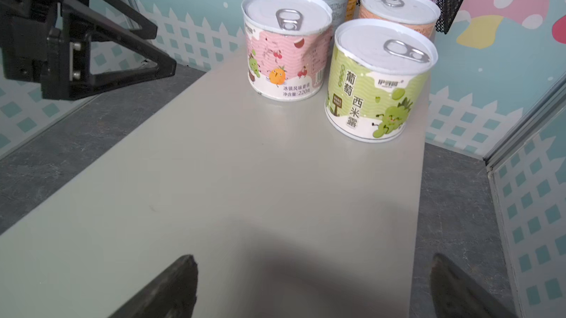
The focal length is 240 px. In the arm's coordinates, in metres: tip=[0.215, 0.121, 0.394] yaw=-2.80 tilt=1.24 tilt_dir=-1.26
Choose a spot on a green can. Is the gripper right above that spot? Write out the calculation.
Green can: pixel (379, 81)
Going straight down, the gripper lands at: (303, 296)
Gap right in the picture ≈ 0.043 m
Gap up in the picture ≈ 0.103 m
Picture right, in the arm's axes = (cos(yaw), sin(yaw)) = (cos(-2.80), sin(-2.80)) = (-0.942, -0.335)
Picture up, in the arm's axes = (-sin(yaw), cos(yaw)) = (0.335, -0.942)
Move = gap right * picture right + gap up * picture up = 0.043 * (-0.942, -0.335) + 0.103 * (0.335, -0.942) = (-0.006, -0.111) m
Goal = tip + move = (0.215, 0.121) + (-0.006, -0.111) = (0.209, 0.010) m
Length of the move = sqrt((-0.006)^2 + (-0.111)^2) = 0.111 m
Lined up (within 0.02 m)? 0.111 >= 0.02, so no
